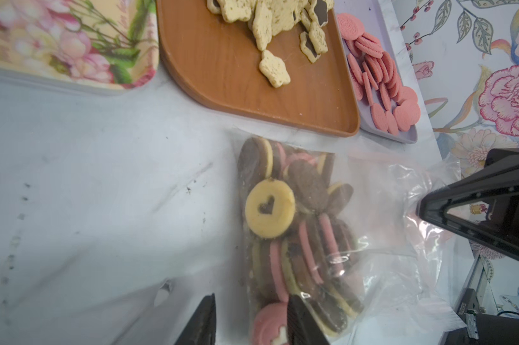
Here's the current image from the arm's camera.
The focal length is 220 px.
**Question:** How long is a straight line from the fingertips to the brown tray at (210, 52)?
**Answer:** 150 mm

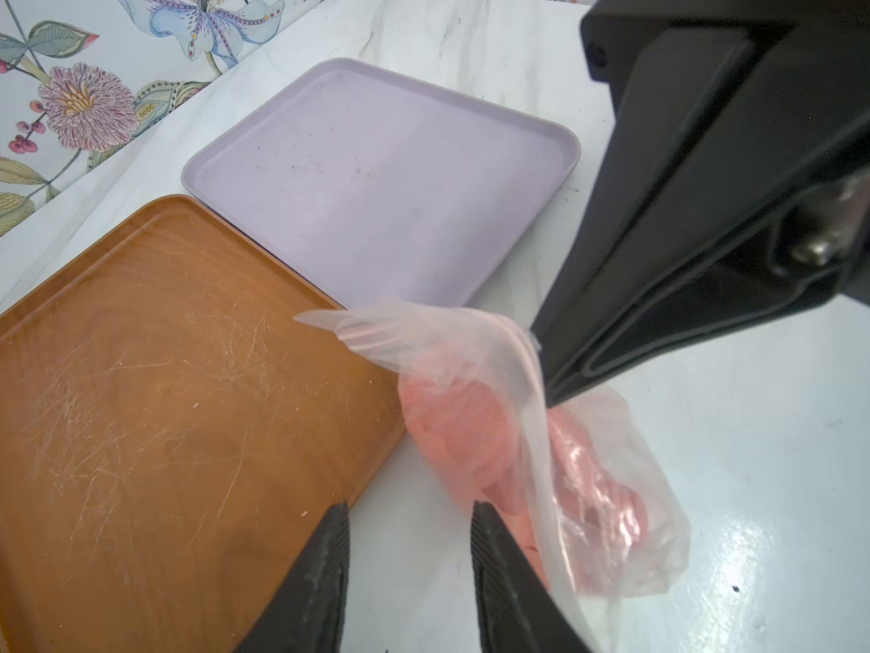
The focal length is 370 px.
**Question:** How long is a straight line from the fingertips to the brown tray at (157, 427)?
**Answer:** 206 mm

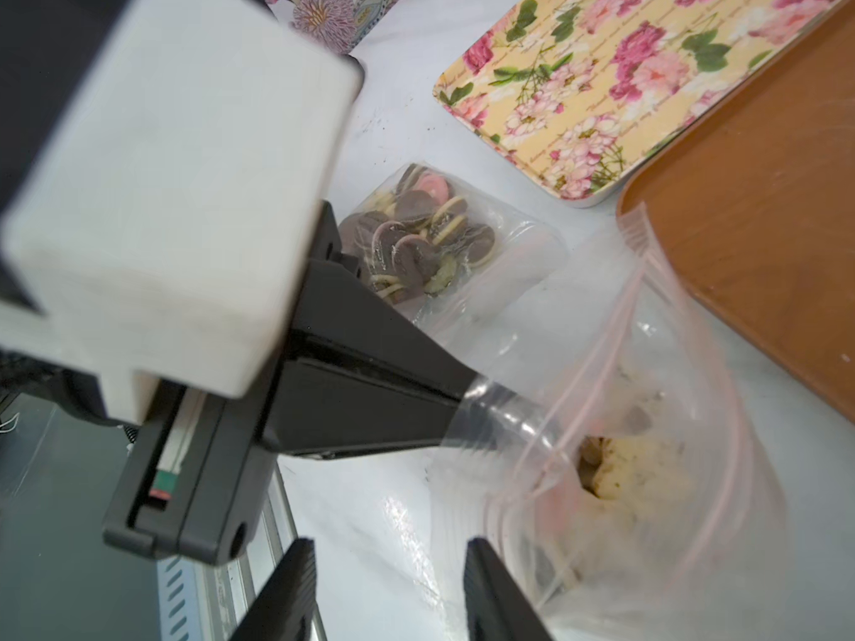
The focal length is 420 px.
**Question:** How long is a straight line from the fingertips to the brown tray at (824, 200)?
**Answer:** 256 mm

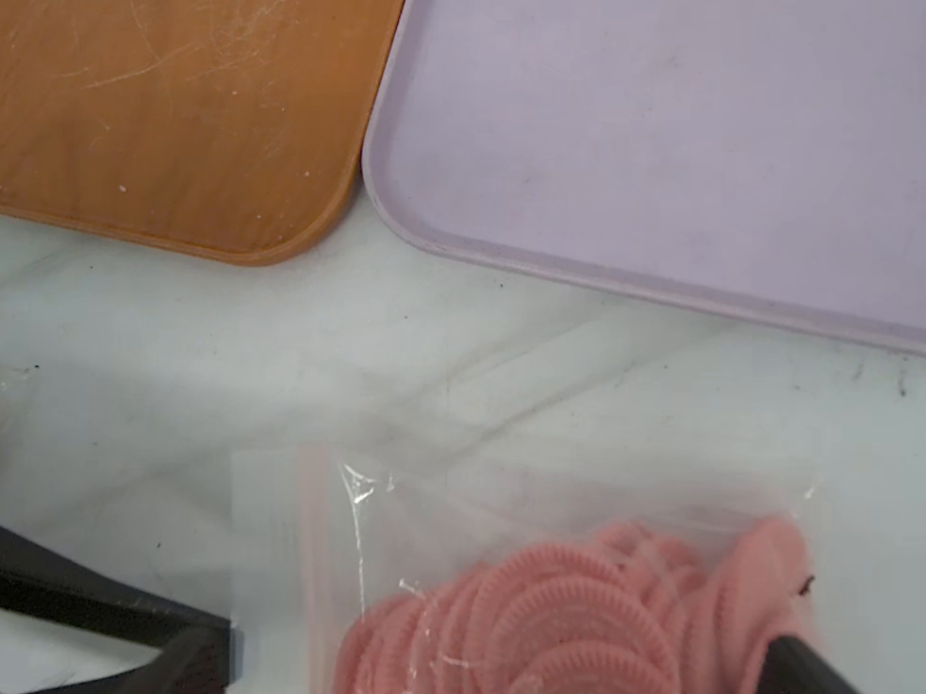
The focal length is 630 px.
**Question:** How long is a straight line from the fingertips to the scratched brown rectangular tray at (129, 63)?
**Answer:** 263 mm

